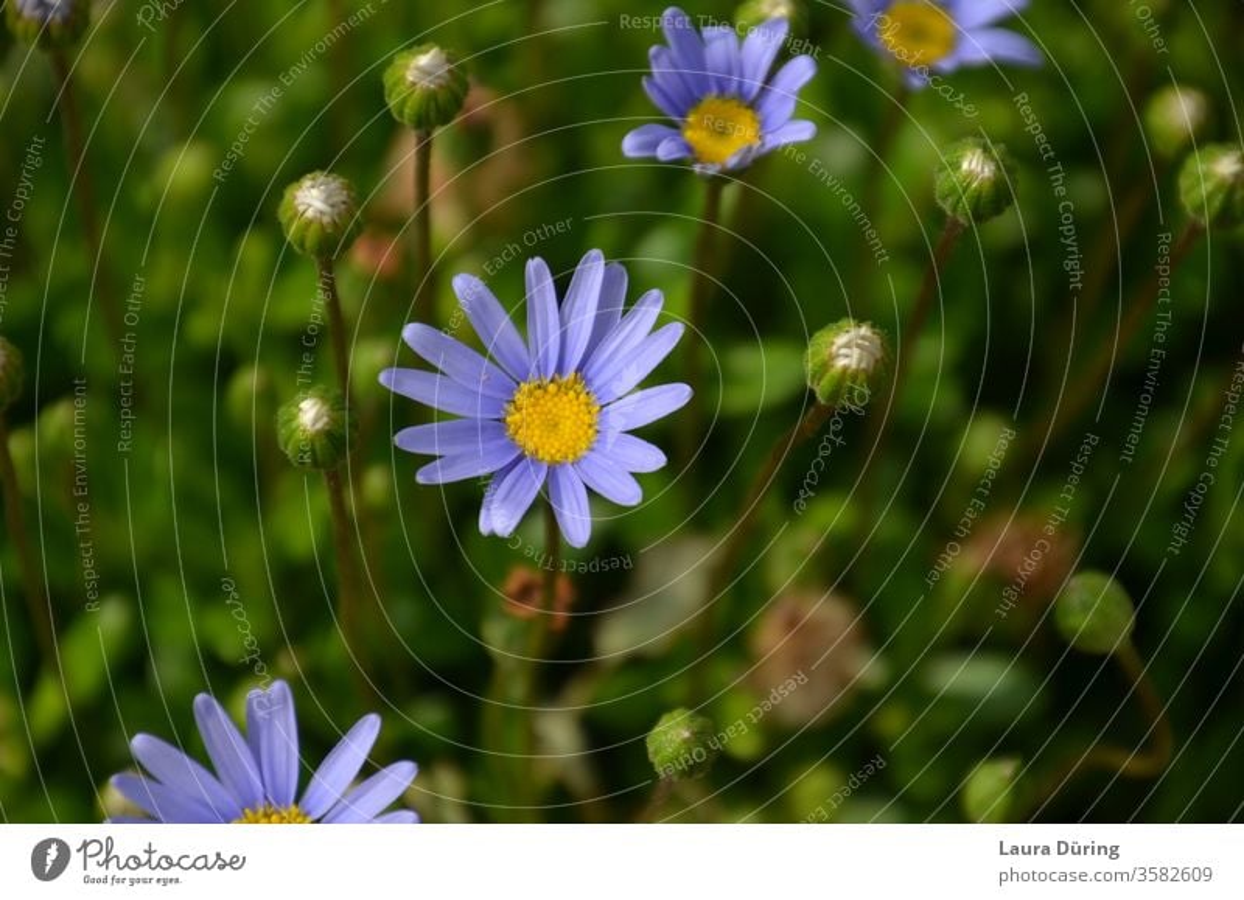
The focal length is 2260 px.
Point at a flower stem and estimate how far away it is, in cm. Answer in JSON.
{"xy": [86, 191], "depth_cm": 26.4}
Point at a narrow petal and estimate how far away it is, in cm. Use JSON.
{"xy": [580, 310], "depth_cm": 24.5}
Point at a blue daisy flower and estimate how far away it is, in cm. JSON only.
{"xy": [545, 397], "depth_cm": 24.7}
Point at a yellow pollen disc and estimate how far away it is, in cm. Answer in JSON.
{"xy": [554, 418], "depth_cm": 24.5}
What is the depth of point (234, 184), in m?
0.285
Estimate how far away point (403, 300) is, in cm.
27.9
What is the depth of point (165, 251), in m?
0.284
